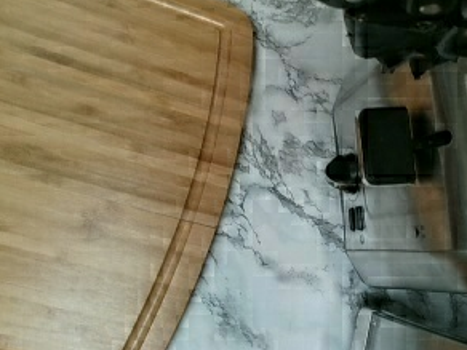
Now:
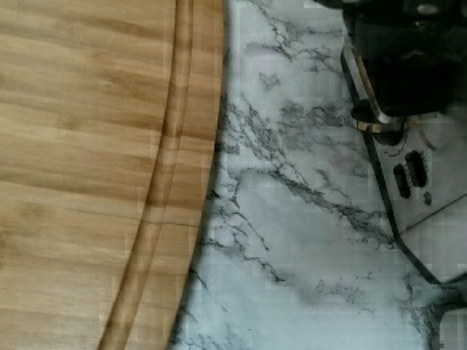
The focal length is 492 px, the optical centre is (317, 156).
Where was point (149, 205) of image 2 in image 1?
[186, 209]
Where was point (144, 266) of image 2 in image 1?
[179, 249]
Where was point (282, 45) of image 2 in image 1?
[292, 88]
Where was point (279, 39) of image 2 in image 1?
[290, 83]
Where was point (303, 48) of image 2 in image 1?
[307, 92]
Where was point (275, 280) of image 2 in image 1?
[262, 264]
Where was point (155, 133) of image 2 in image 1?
[194, 159]
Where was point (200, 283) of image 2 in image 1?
[213, 260]
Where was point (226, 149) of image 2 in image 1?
[240, 168]
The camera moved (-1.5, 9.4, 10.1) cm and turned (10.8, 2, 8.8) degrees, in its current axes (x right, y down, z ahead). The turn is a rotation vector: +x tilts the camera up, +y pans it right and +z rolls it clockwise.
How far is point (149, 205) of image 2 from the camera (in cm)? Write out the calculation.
Same point in image 1: (186, 209)
Lens distortion: small
With the camera's turn undone = (186, 209) rotated by (-10.8, -2, -8.8) degrees = (179, 329)
Disparity in y = 329 - 205 = 124 px
Pixels from centre = 329 - 156 = 173 px
Depth = (focal length · move down - pixels from centre · move ahead) / disparity = (492 · 9.4 - 173 · 10.1) / 124 = (4624.8 - 1747.3) / 124 = 2877.5 / 124 = 23.2 cm
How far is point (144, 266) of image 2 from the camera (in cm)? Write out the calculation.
Same point in image 1: (179, 249)
Lens distortion: small
With the camera's turn undone = (179, 249) rotated by (-10.8, -2, -8.8) degrees = (176, 375)
Disparity in y = 375 - 266 = 109 px
Pixels from centre = 375 - 156 = 219 px
Depth = (focal length · move down - pixels from centre · move ahead) / disparity = (492 · 9.4 - 219 · 10.1) / 109 = (4624.8 - 2211.9) / 109 = 2412.9 / 109 = 22.1 cm
